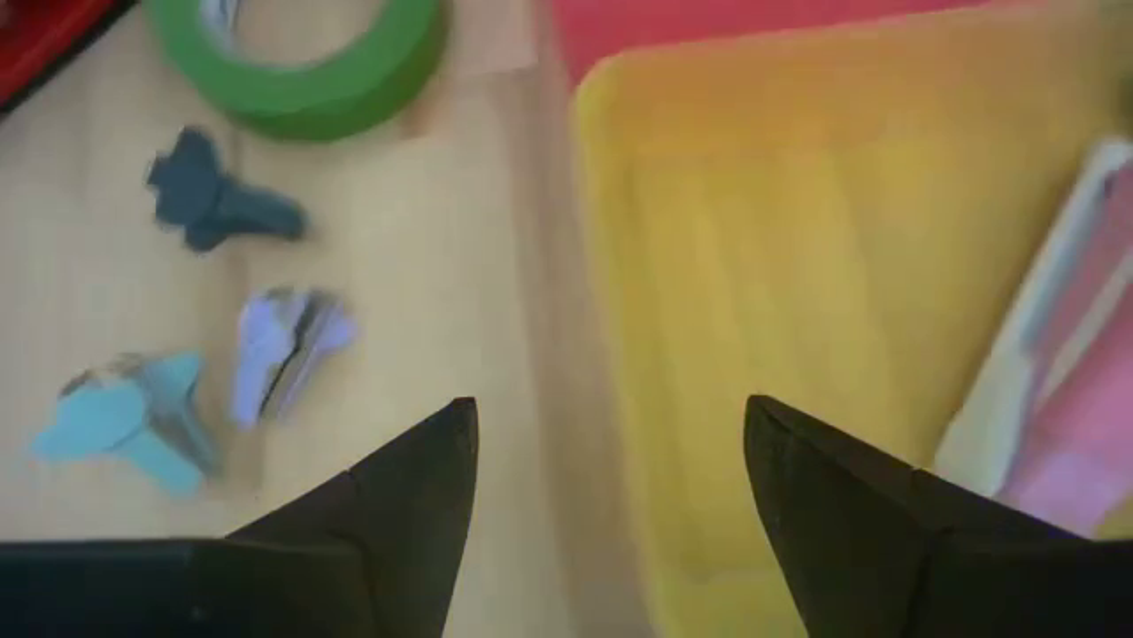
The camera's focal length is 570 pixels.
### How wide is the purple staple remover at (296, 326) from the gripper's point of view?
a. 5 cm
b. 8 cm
a. 5 cm

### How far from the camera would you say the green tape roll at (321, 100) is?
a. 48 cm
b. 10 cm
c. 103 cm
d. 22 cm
d. 22 cm

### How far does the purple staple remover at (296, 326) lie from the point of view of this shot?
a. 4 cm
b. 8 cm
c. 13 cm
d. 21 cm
d. 21 cm

